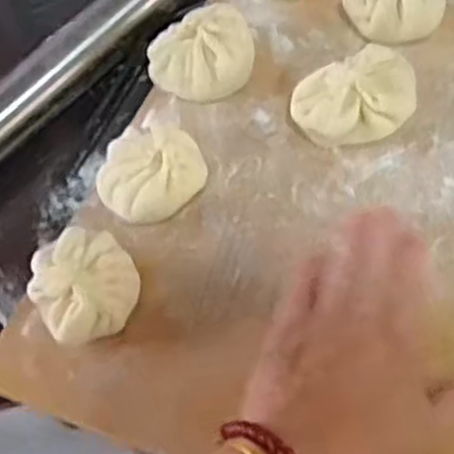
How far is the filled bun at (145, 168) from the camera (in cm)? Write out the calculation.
Opposite edges: (95, 178), (207, 177)
Actual size ~ 6.0 cm
Apparent size = sqrt((207 - 95)**2 + (178 - 177)**2) = 112 px
Focal length ~ 730 px
Depth = focal length * actual size / apparent size = 730 * 6.0 / 112 = 39.1 cm
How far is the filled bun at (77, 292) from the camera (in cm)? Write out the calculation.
Opposite edges: (76, 225), (76, 345)
Actual size ~ 6.0 cm
Apparent size = 345 - 225 = 120 px
Depth = focal length * actual size / apparent size = 730 * 6.0 / 120 = 36.5 cm
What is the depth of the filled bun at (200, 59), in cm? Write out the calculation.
Opposite edges: (147, 52), (255, 52)
Actual size ~ 6.5 cm
Apparent size = 255 - 147 = 108 px
Depth = focal length * actual size / apparent size = 730 * 6.5 / 108 = 43.9 cm
